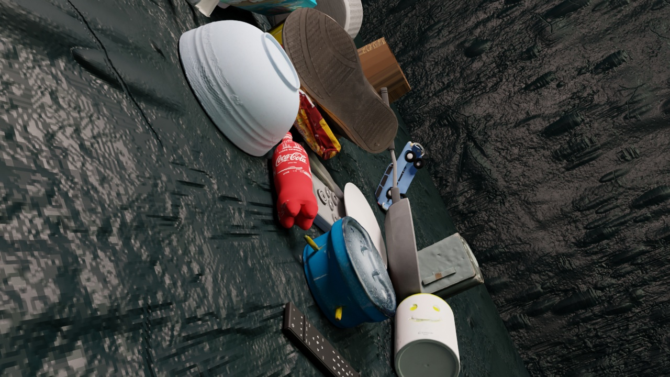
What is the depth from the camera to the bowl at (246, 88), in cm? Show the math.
Edges: (198, 26), (277, 143)
Real size across the line of sight ≈ 15.1 cm
Size in pixels = sqrt((277 - 198)^2 + (143 - 26)^2) = 141 px
Focal length ≈ 480 px
Depth = focal length * real size / size in pixels = 480 * 15.1 / 141 = 51.4 cm
